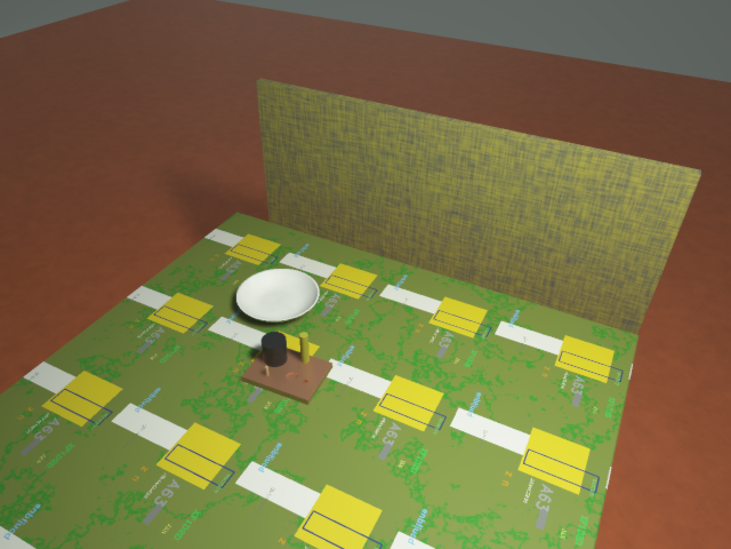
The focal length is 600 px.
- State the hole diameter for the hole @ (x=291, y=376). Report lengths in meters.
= 0.02
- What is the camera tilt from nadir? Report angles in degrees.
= 52
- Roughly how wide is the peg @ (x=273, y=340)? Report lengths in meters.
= 0.04
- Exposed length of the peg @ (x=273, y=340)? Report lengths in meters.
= 0.04
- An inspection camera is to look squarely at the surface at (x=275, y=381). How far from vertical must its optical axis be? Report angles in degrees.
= 1
